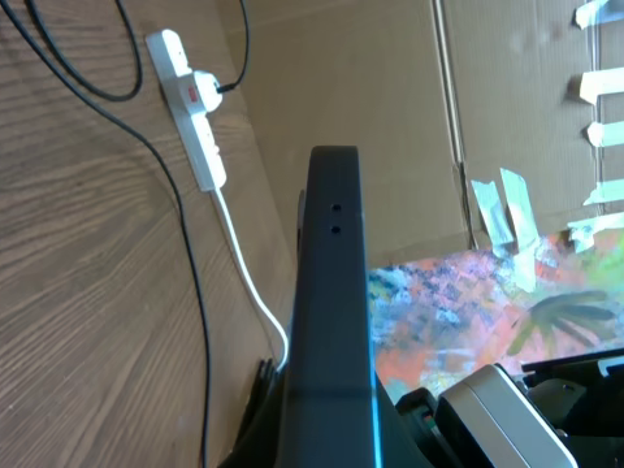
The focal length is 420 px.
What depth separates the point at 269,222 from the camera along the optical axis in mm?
907

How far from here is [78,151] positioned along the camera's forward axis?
36.0 centimetres

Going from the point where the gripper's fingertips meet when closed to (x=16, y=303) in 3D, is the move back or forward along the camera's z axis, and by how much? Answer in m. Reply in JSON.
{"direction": "forward", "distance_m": 0.176}

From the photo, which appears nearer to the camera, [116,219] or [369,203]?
[116,219]

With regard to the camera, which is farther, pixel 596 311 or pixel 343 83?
pixel 596 311

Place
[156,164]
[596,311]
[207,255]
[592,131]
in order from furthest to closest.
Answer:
1. [596,311]
2. [592,131]
3. [207,255]
4. [156,164]

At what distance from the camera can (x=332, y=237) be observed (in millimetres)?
89

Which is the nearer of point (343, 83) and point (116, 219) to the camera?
point (116, 219)

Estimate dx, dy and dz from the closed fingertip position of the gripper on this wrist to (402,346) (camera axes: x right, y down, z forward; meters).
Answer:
(0.243, 0.273, 1.046)

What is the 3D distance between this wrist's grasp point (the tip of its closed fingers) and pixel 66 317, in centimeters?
28.0

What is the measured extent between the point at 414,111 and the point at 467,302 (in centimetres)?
51.5

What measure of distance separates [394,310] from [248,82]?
0.66 metres

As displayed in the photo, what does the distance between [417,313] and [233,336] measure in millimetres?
656

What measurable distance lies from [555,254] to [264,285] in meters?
0.74

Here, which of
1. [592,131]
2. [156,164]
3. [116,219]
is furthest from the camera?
[592,131]

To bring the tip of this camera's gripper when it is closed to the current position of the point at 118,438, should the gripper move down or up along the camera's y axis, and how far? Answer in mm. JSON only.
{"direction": "down", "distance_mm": 125}

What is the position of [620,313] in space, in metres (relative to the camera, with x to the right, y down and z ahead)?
(0.821, 0.213, 1.069)

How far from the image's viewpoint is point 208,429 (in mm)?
465

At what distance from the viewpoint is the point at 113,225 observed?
38.5cm

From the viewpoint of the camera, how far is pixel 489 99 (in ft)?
2.96

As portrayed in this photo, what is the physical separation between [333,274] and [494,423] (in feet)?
0.31

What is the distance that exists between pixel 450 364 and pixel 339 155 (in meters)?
1.18

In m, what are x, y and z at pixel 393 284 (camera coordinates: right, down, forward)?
(0.211, 0.129, 1.086)

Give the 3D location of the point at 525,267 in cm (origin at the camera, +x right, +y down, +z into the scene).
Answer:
(54.5, 8.4, 104.4)

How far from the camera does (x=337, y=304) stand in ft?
0.25

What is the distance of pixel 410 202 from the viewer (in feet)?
3.27

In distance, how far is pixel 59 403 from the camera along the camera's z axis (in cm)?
28.6
